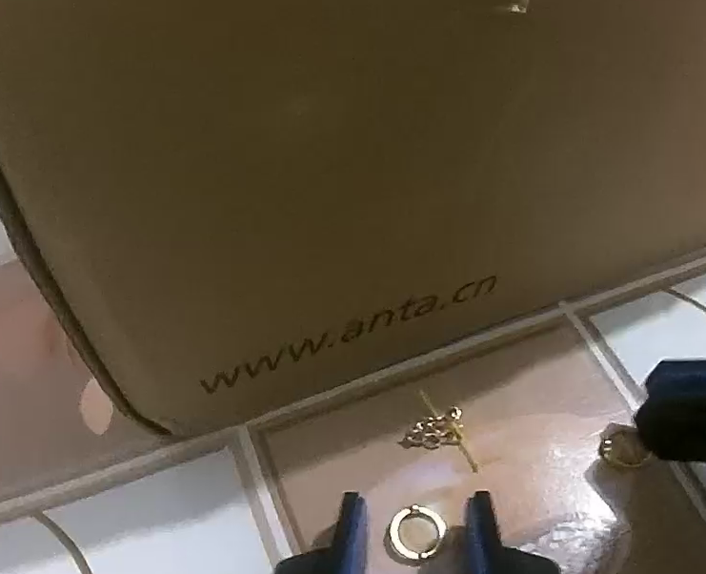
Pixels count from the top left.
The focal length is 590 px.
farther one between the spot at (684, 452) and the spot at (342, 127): the spot at (684, 452)
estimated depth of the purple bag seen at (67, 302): purple bag not visible
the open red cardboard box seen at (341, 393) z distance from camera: open red cardboard box not found
